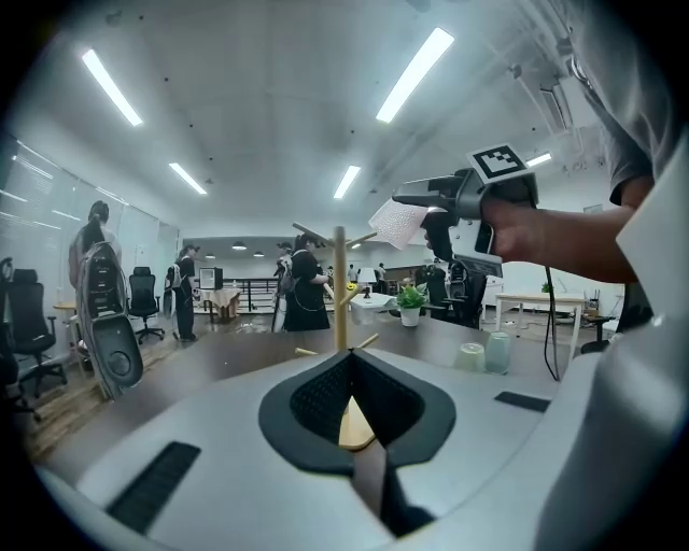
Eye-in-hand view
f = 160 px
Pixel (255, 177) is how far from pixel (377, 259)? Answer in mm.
~4966 millimetres
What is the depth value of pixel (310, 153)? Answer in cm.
~306.9 centimetres
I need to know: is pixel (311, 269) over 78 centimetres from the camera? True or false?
True
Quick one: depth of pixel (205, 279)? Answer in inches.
~111.9 inches
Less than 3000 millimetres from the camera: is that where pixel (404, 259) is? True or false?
False
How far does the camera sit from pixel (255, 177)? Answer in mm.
~3551 millimetres
